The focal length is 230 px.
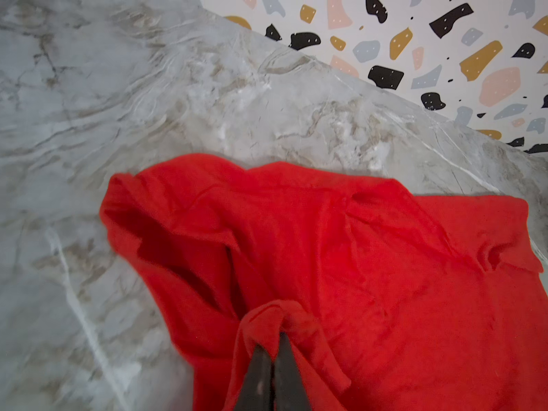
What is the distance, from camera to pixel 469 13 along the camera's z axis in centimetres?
31.1

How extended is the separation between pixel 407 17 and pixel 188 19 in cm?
30.5

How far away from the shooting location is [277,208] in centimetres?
24.2

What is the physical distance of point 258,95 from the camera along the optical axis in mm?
315

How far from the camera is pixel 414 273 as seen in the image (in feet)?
0.891

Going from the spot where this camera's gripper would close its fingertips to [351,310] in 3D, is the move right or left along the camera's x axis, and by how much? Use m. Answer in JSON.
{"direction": "right", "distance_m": 0.080}

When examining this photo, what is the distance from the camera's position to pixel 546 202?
392 millimetres

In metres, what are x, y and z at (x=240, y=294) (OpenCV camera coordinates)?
(-0.029, 0.074, 0.201)

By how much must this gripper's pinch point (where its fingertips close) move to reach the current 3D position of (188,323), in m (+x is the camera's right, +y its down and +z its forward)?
(-0.071, 0.036, 0.095)

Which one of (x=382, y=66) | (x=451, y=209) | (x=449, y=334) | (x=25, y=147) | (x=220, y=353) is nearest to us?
(x=220, y=353)

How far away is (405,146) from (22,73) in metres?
0.473

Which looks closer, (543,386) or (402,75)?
(543,386)

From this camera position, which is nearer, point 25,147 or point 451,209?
point 25,147

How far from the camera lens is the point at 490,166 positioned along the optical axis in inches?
15.24

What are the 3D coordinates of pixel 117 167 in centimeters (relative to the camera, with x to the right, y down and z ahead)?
(-15.6, -3.5, 23.3)

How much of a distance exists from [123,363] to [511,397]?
0.397 metres

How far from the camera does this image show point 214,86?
0.301 meters

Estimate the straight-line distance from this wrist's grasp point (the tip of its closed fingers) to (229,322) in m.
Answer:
0.105

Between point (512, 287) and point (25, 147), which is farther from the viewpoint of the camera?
point (512, 287)

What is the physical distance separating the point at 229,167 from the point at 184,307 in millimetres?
128

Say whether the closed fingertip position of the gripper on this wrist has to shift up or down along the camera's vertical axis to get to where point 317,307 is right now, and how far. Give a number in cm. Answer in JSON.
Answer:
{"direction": "down", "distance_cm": 4.1}

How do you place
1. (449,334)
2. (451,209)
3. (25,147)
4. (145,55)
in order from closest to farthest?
(25,147)
(449,334)
(145,55)
(451,209)

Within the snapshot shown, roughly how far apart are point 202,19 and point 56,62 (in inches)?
7.38

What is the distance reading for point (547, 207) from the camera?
0.388 metres

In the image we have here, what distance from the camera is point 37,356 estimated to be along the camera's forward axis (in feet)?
0.547

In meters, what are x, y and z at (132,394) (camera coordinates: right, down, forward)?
(-0.108, 0.135, 0.171)

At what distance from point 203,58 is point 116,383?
0.341 m
